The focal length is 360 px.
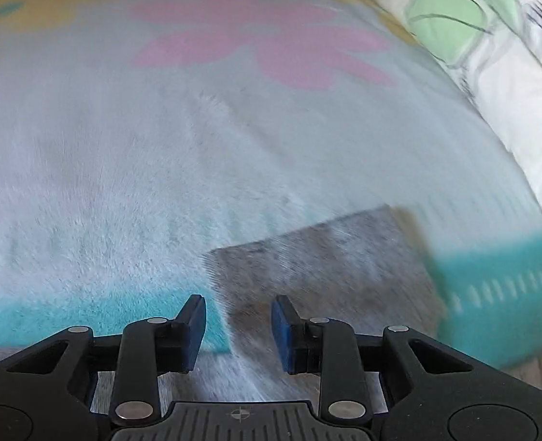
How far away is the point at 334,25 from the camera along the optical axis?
43.7 cm

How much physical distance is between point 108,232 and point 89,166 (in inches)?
2.29

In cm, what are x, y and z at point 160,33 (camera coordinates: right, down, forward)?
(-11.9, -20.8, 35.0)

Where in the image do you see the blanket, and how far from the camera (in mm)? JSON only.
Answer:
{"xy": [97, 169], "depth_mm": 229}

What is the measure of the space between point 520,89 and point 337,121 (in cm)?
21.9

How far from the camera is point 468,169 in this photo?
0.329 meters

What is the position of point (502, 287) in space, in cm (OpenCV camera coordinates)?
(19.8, 5.5, 25.8)

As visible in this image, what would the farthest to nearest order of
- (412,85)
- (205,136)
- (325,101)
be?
1. (412,85)
2. (325,101)
3. (205,136)

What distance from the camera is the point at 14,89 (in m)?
0.262

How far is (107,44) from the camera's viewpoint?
1.068 feet

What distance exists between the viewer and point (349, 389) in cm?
6.5

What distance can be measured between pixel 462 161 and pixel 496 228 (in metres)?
0.080

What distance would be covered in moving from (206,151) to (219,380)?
162 mm

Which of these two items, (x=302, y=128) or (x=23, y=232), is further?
(x=302, y=128)

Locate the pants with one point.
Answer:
(320, 257)

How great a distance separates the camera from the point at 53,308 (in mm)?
173

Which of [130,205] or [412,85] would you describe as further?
[412,85]

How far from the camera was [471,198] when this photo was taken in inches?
12.09

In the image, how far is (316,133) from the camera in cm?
29.5
